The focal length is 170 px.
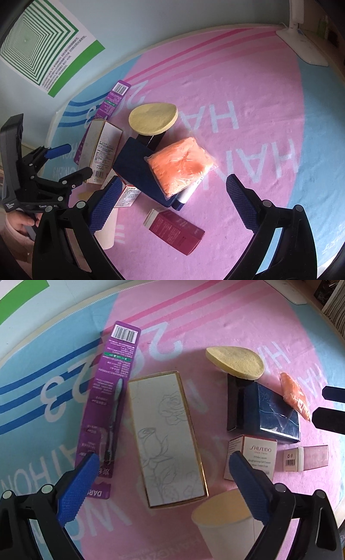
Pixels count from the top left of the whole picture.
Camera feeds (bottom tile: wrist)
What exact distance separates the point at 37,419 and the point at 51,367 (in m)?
0.08

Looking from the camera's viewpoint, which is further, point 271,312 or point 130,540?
point 271,312

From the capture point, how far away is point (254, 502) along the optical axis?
0.07 meters

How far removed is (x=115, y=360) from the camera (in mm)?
179

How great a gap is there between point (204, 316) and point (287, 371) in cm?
15.9

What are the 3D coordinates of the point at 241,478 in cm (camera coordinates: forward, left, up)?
(9.3, -4.3, -3.6)

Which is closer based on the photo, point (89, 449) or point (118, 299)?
point (89, 449)

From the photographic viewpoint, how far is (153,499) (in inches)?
4.45

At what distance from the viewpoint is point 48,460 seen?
0.528 feet

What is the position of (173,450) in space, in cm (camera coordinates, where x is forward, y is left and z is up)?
(12.3, -0.1, -2.3)

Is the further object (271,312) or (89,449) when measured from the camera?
(271,312)

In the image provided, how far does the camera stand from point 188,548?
142 millimetres

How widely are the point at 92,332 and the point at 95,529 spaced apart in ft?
0.90

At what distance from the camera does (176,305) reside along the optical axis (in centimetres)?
23.4

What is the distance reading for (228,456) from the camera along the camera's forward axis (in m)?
0.17

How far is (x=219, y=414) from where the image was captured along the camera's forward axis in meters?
0.18

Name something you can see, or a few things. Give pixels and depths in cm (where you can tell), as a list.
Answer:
- small white carton (258, 457): 12.9 cm
- purple toothbrush card (108, 401): 16.5 cm
- dark blue box (274, 415): 14.2 cm
- yellow sponge (235, 362): 16.6 cm
- paper cup (228, 524)

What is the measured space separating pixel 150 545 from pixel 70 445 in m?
0.14
